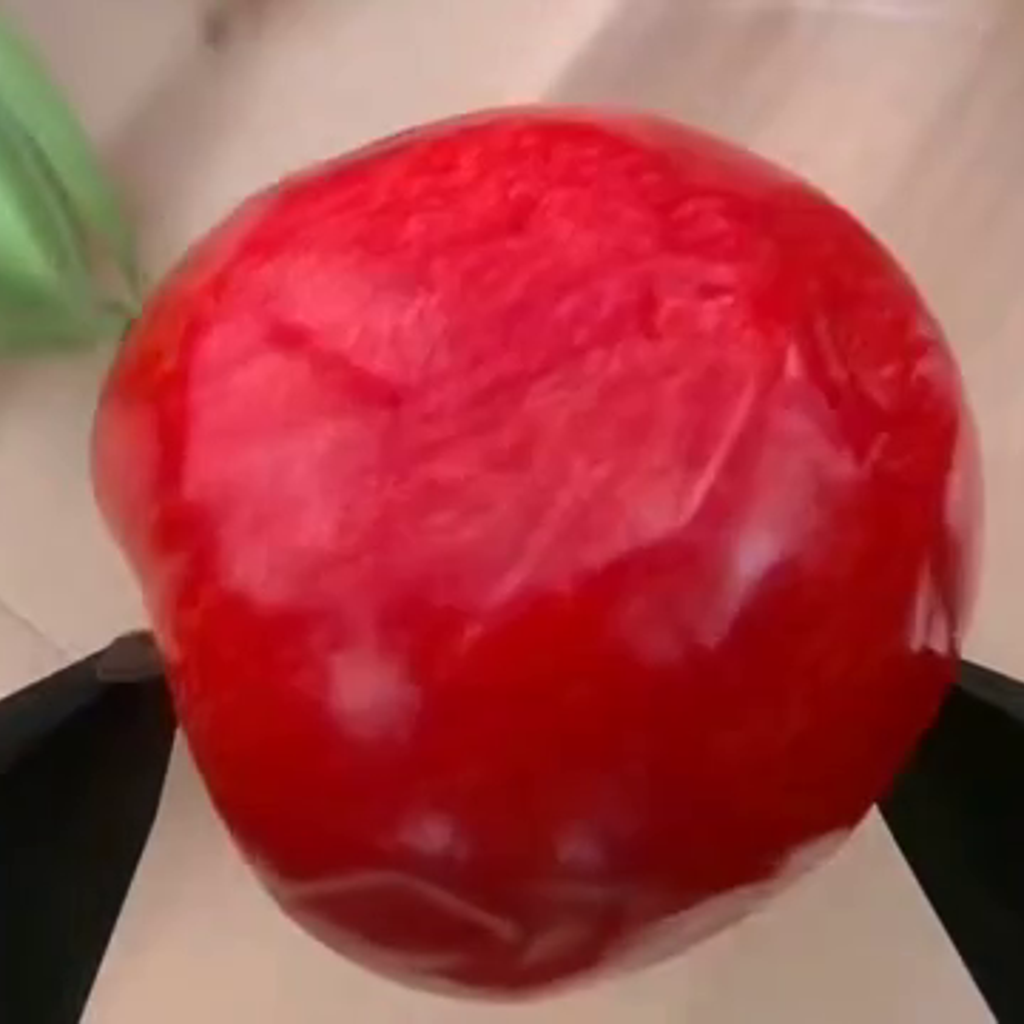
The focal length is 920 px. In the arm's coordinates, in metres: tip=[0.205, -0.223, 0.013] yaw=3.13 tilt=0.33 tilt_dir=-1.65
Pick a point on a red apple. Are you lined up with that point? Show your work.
Red apple: at (539, 456)
Spot straight below the gripper: (507, 680)
Gap right in the image ≈ -0.002 m
Gap up in the image ≈ 0.025 m
Image right, in the arm's axes = (cos(yaw), sin(yaw)) = (cos(3.13), sin(3.13)) = (-1.000, 0.012)
Image up, in the arm's axes = (-sin(yaw), cos(yaw)) = (-0.012, -1.000)
Move = gap right × image right + gap up × image up = -0.002 × (-1.000, 0.012) + 0.025 × (-0.012, -1.000) = (0.002, -0.025) m
New position = tip + move = (0.205, -0.223) + (0.002, -0.025) = (0.207, -0.248) m
Length of the move = √(0.002² + (-0.025)²) = 0.025 m
Lined up (within 0.02 m)? 0.025 ≥ 0.02, so no
